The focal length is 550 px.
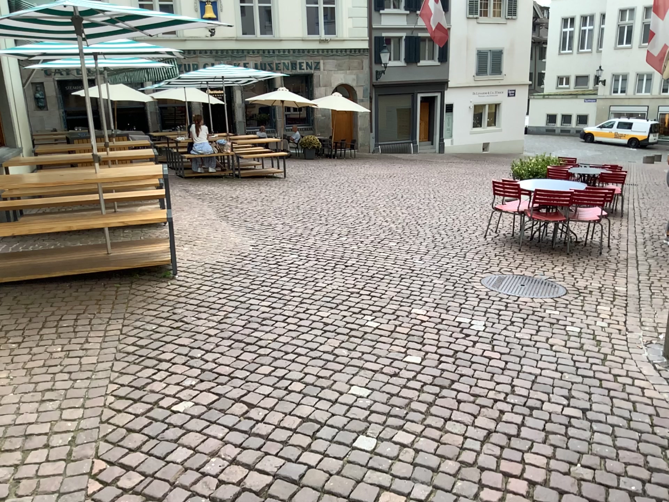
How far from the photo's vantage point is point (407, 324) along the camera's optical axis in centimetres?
394

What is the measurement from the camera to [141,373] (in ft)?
10.2

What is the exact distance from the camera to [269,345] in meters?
3.51

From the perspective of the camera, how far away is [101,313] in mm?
4027

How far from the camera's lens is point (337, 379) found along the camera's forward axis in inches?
121

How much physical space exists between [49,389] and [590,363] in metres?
3.13

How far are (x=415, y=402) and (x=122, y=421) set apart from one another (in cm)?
144

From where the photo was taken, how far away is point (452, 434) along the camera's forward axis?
2.57 meters

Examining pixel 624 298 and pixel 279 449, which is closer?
pixel 279 449

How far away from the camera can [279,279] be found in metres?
4.76

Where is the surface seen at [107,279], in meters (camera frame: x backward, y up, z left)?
(-4.78, -0.25, 1.91)

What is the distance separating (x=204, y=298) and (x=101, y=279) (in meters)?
1.10

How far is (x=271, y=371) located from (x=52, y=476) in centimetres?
123

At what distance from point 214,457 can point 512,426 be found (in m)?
1.40

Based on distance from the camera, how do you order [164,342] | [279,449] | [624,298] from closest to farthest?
[279,449]
[164,342]
[624,298]

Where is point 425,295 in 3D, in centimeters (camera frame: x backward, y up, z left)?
(-458, -37, -80)

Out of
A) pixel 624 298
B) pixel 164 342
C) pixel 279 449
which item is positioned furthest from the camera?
pixel 624 298

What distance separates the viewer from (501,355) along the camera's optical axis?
11.4ft

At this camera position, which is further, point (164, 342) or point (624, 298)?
point (624, 298)

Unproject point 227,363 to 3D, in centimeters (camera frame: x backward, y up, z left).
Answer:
(-325, -66, 60)

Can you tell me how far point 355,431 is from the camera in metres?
2.57

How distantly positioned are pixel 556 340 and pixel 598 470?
5.05 feet
